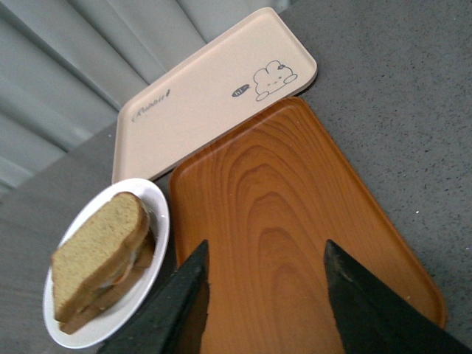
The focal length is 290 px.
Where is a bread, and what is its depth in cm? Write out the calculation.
Pixel: (97, 252)
Opposite edges: (53, 299), (145, 210)
Size in pixels = √((145 - 53)² + (299 - 210)²) = 128 px
True size ≈ 14.4 cm
Depth = focal length × true size / size in pixels = 290 × 14.4 / 128 = 32.6 cm
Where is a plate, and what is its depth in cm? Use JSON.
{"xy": [108, 322], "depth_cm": 33.3}
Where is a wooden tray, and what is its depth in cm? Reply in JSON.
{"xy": [273, 189], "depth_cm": 33.9}
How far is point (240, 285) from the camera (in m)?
0.30
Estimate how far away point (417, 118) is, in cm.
30.1
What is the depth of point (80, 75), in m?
0.57
